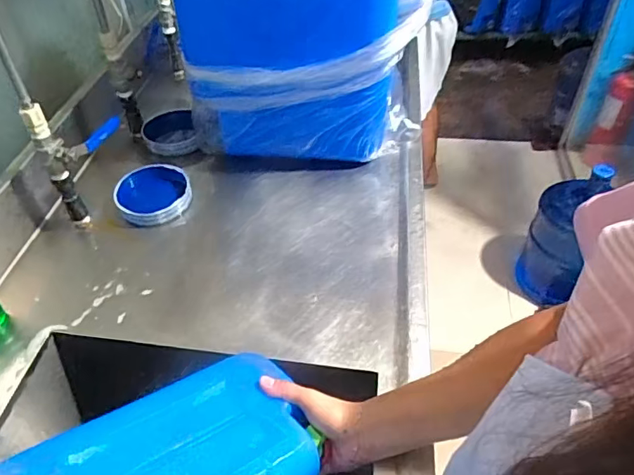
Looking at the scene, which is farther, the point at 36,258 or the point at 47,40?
the point at 47,40

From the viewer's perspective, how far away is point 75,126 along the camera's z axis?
2.845 feet

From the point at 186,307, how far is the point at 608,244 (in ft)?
1.693

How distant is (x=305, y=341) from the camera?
0.619 meters

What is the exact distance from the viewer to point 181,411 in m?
0.490

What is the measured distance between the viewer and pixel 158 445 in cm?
44.8

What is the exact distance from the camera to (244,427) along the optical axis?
1.608 feet

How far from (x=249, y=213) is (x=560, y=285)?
1.212 metres

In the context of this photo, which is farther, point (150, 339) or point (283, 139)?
point (283, 139)

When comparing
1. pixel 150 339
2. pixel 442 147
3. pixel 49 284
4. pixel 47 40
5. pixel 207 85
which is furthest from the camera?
pixel 442 147

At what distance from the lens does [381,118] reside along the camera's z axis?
0.815 meters

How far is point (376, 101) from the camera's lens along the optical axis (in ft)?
2.555

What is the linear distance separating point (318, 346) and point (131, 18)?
863mm

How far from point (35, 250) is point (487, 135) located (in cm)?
206.0

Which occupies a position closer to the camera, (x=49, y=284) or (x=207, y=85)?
(x=49, y=284)

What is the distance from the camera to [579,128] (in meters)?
2.242

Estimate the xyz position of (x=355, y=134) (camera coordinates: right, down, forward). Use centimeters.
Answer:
(6.1, -16.7, 81.2)

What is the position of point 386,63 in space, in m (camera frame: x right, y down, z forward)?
(0.100, -0.254, 0.731)

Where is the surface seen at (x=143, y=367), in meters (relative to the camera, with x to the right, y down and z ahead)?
(-0.222, 0.166, 0.624)

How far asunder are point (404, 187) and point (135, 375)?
0.494 metres

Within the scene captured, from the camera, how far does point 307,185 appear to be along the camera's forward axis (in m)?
0.837

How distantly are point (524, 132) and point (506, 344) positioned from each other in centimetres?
213.7

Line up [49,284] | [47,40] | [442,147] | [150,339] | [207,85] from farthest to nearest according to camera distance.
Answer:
[442,147]
[47,40]
[207,85]
[49,284]
[150,339]
